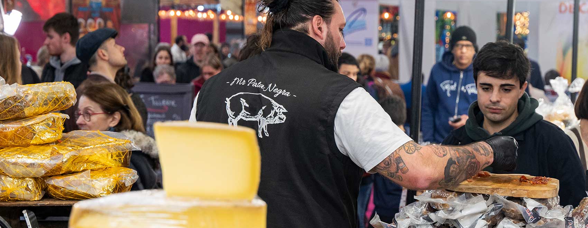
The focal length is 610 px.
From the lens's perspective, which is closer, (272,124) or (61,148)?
(272,124)

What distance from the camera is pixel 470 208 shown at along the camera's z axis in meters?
1.86

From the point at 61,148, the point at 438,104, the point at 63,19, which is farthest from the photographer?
the point at 438,104

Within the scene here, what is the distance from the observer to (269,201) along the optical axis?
76.9 inches

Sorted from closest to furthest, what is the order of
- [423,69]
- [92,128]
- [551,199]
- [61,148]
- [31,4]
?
[551,199] < [61,148] < [92,128] < [423,69] < [31,4]

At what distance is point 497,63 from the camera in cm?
264

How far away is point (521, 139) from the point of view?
2.57 meters

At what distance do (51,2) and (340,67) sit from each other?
6.63 m

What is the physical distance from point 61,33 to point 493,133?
10.7 ft

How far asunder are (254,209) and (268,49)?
1240mm

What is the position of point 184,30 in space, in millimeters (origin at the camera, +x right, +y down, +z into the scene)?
(-2763, -2111, 15328)

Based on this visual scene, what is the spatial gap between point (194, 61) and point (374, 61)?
2733 mm

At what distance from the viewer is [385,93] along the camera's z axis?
18.9 feet

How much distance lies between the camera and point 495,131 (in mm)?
2710

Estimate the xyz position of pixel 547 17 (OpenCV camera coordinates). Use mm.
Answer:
(3516, -1343, 8467)

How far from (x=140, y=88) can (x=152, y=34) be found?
12.2ft

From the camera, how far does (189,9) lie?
1466cm

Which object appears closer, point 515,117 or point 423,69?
point 515,117

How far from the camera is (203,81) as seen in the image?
6.59 m

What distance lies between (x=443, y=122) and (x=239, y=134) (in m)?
4.58

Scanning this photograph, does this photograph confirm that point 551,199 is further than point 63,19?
No

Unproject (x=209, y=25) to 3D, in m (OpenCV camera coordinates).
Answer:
(-2.26, -2.36, 16.15)

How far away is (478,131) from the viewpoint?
2.66 m
